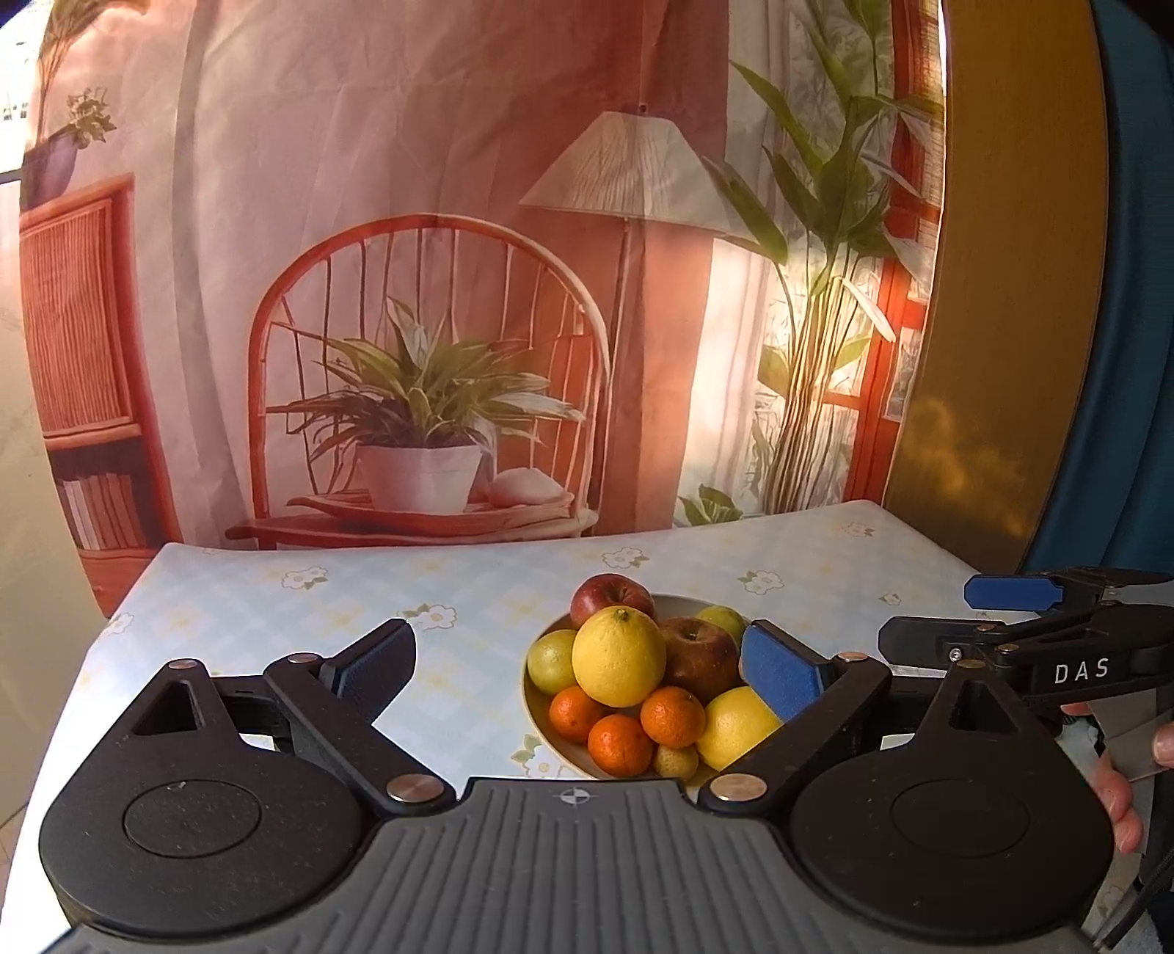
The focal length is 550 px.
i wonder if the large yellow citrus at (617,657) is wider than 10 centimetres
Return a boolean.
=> false
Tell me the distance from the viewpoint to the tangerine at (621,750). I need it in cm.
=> around 28.8 centimetres
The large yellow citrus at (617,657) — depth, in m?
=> around 0.294 metres
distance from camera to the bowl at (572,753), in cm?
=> around 30.2 centimetres
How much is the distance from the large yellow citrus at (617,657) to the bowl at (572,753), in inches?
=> around 2.7 inches
